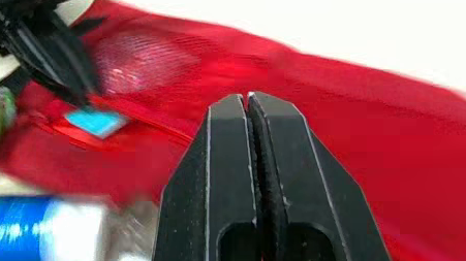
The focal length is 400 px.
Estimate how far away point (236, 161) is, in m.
0.07
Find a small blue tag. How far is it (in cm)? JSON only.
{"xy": [95, 122], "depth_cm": 22.1}
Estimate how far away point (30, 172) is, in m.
0.20
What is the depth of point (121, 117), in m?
0.22
